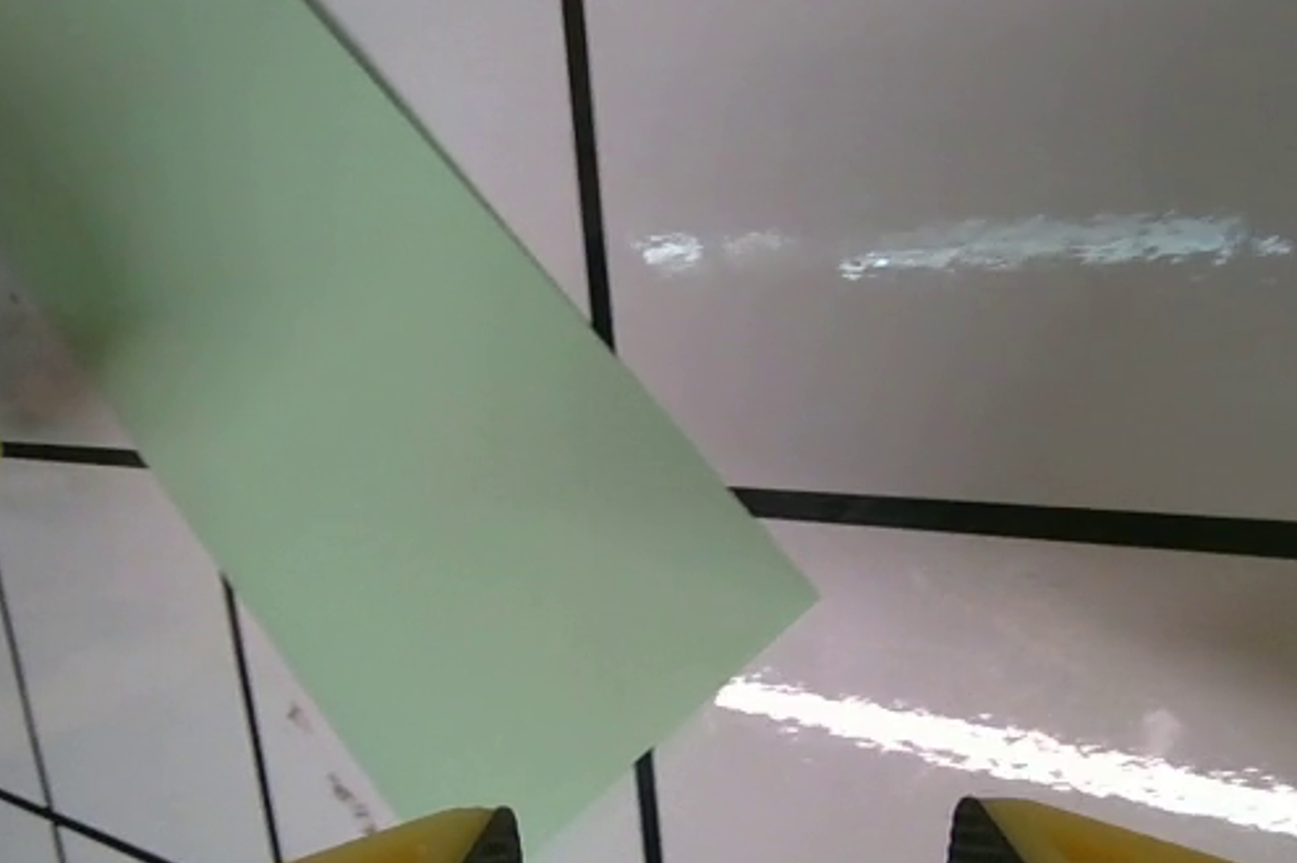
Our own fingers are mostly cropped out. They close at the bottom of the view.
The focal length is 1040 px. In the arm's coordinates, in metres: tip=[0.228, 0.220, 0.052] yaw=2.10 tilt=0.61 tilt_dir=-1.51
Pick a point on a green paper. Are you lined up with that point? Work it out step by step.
Green paper: at (500, 571)
Spot straight below the gripper: (915, 691)
Error right in the image ≈ -0.068 m
Error up in the image ≈ 0.006 m
Image right, in the arm's axes = (cos(yaw), sin(yaw)) = (cos(2.10), sin(2.10)) = (-0.505, 0.863)
Image up, in the arm's axes = (-sin(yaw), cos(yaw)) = (-0.863, -0.505)
Move = error right × image right + error up × image up = -0.068 × (-0.505, 0.863) + 0.006 × (-0.863, -0.505) = (0.029, -0.062) m
New position = tip + move = (0.228, 0.220) + (0.029, -0.062) = (0.257, 0.158) m
Length of the move = √(0.029² + (-0.062)²) = 0.068 m
Lined up (within 0.02 m)? 0.068 ≥ 0.02, so no
